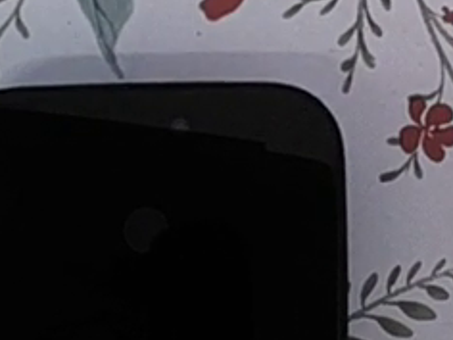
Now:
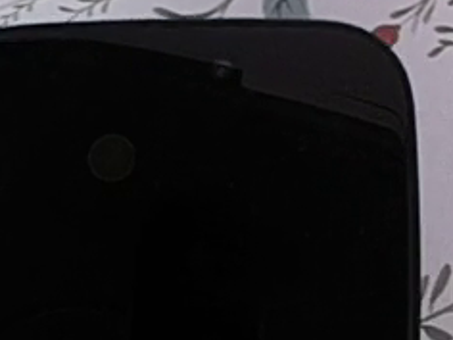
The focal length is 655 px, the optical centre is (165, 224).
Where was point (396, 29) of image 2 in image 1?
out of view
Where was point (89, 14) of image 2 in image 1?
out of view
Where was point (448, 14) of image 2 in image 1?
out of view
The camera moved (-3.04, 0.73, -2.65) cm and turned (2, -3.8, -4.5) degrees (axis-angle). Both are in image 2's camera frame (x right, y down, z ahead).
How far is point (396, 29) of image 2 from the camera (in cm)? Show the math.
Match in image 1: out of view, so can't triangulate
Depth by eye ≈ 15.1 cm
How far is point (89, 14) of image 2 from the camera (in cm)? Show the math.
Match in image 1: out of view, so can't triangulate
Depth by eye ≈ 15.8 cm
